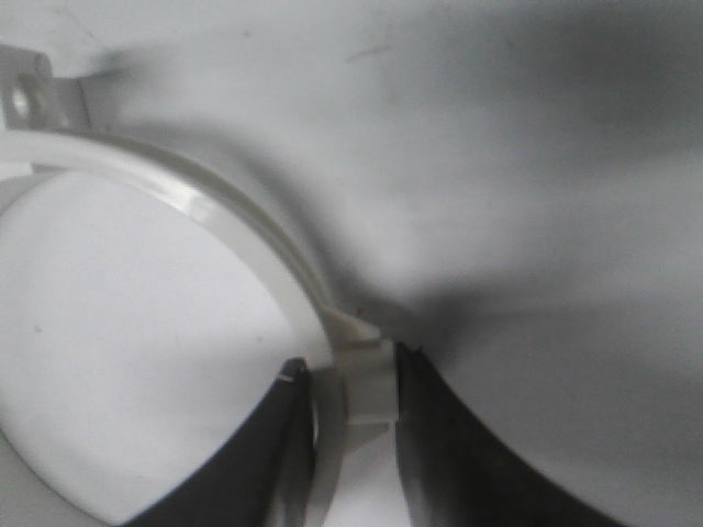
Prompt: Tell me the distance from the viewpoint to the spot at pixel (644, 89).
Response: 11.2cm

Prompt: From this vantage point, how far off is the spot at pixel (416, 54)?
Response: 12.0cm

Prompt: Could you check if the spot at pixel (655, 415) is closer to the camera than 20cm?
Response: Yes

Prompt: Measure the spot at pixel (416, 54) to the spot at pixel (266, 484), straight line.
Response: 9.2cm

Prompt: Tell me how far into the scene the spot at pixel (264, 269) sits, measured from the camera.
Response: 10.8cm

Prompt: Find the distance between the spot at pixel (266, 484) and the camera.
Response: 7.0cm

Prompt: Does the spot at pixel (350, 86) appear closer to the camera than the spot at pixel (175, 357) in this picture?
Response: Yes

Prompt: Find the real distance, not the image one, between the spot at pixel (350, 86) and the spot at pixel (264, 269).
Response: 4.8cm

